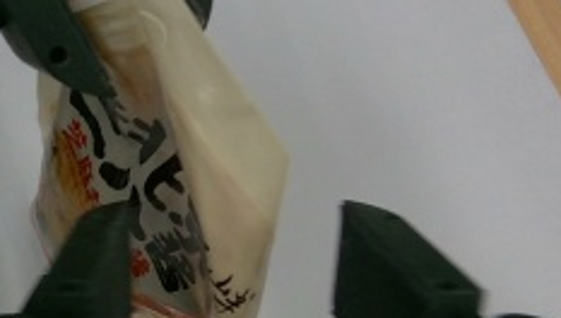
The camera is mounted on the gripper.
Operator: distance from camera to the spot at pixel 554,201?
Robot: 37.3 cm.
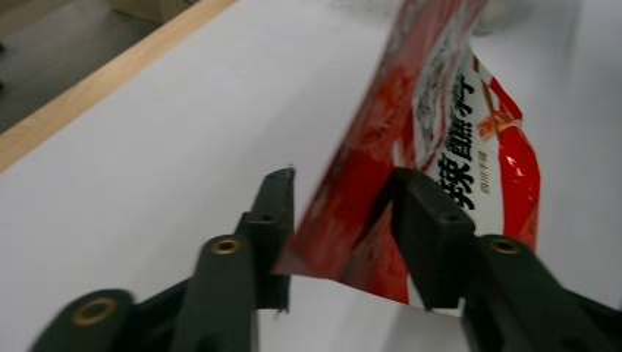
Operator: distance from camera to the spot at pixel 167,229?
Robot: 24.3 cm.
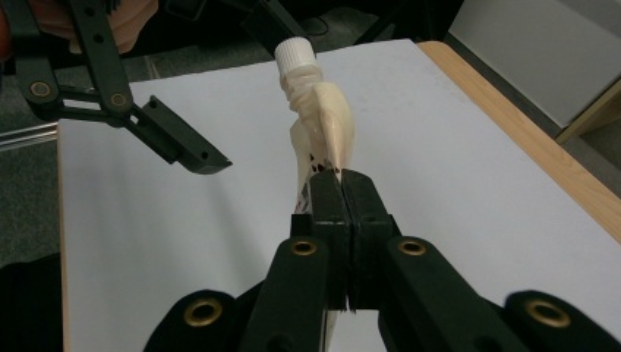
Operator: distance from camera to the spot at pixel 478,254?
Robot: 30.5 cm.
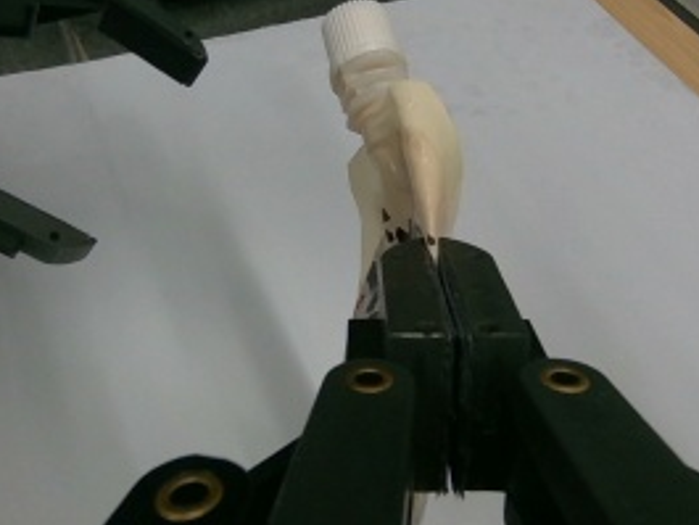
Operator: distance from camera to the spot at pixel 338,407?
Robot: 6.7 cm.
